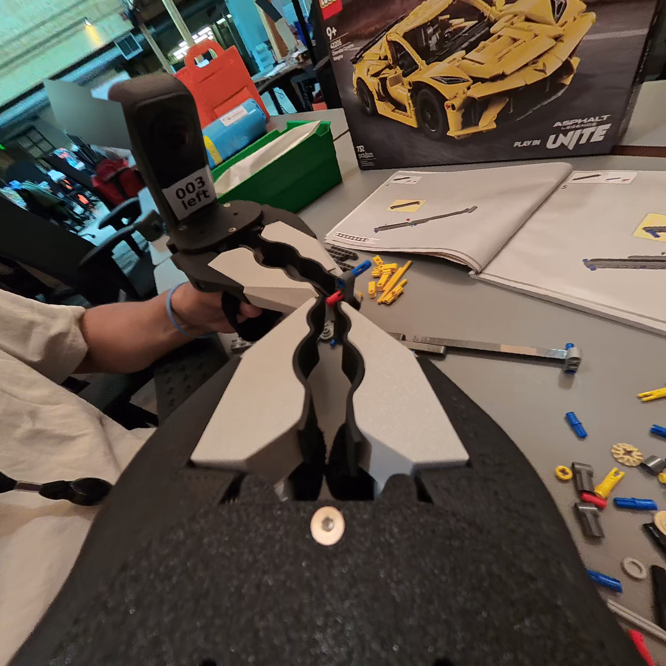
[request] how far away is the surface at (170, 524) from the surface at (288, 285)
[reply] around 126 mm
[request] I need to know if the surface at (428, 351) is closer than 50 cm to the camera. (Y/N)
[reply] Y
